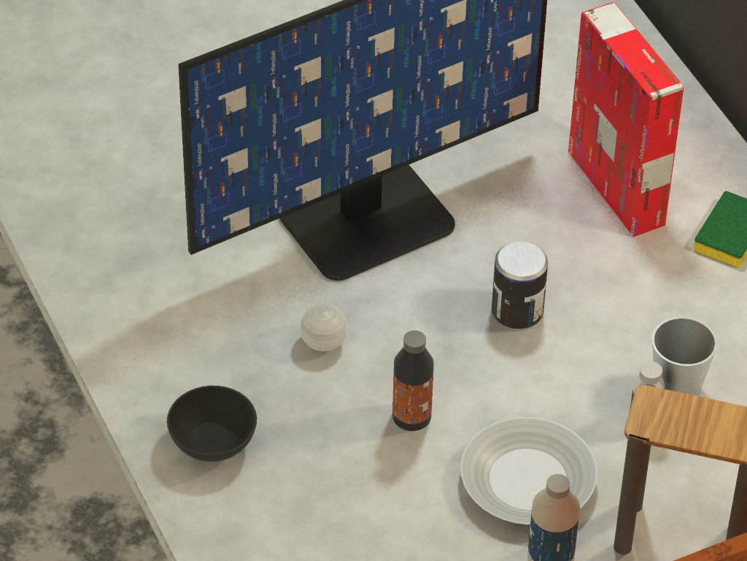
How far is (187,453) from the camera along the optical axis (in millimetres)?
3609

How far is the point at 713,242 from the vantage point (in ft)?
12.795

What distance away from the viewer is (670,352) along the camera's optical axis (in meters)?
3.733

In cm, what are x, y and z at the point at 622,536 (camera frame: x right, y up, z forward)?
(32.5, -33.4, 352.4)

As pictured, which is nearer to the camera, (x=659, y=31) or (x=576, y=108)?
(x=576, y=108)

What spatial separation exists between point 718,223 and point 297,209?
2.019ft

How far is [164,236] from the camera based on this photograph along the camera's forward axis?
3928mm

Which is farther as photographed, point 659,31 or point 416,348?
point 659,31

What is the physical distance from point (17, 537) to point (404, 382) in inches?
41.27

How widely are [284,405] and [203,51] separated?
727 millimetres

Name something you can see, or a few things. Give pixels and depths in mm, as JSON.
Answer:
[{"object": "cup", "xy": [683, 353], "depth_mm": 3735}, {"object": "bottle", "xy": [413, 383], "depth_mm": 3615}]

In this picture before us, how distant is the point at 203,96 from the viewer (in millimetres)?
3579

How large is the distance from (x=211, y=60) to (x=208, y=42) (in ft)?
2.210

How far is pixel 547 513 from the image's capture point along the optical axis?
344.7 cm

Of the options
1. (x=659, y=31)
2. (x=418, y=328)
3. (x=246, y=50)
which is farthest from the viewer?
(x=659, y=31)

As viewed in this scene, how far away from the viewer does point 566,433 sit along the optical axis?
3.662 meters

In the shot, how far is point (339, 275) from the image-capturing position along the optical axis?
386.8 cm

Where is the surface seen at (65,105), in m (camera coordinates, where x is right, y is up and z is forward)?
(-0.469, 0.266, 4.110)
